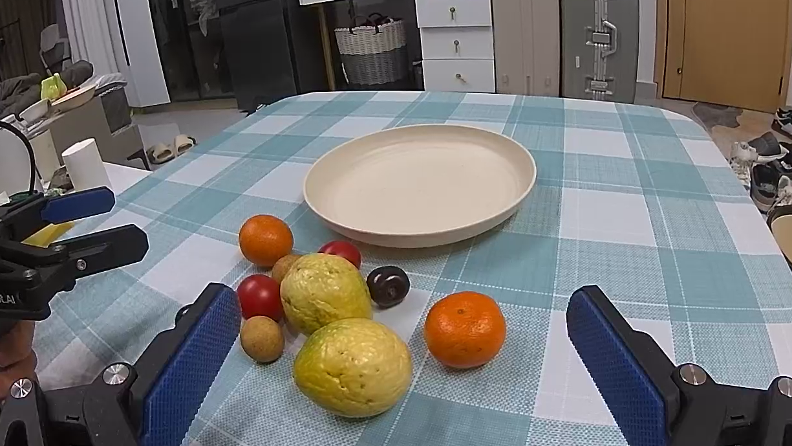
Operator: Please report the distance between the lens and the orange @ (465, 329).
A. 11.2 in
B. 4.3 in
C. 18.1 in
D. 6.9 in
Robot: D. 6.9 in
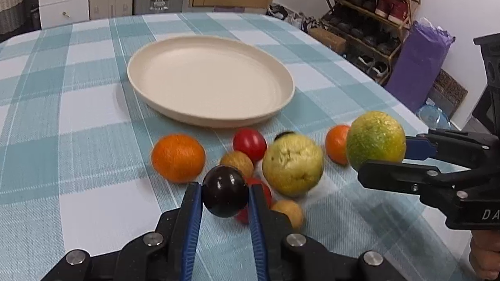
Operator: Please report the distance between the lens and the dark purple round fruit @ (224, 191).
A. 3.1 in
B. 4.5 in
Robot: B. 4.5 in
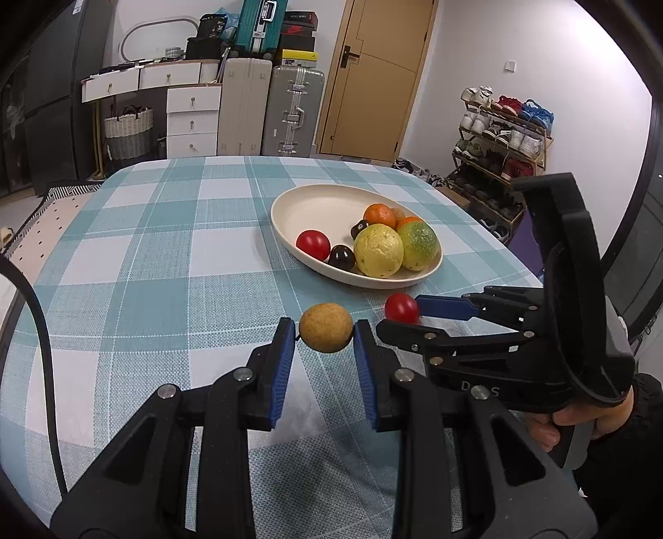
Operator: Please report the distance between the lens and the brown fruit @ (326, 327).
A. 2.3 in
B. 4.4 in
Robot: B. 4.4 in
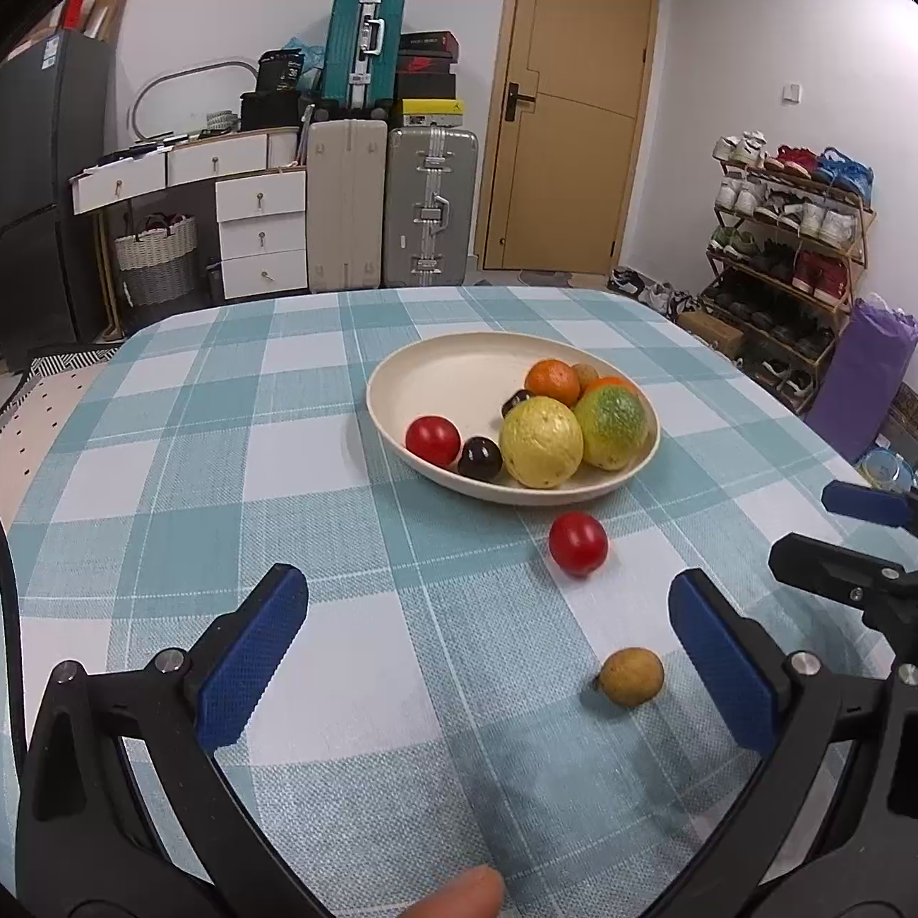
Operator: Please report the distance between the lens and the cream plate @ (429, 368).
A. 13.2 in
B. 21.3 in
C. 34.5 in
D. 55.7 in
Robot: A. 13.2 in
